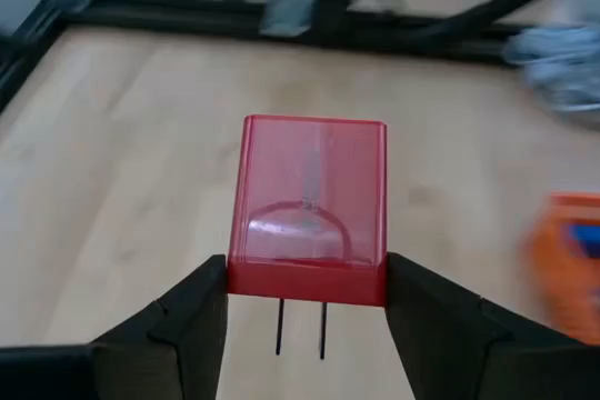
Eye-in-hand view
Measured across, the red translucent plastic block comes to four centimetres.
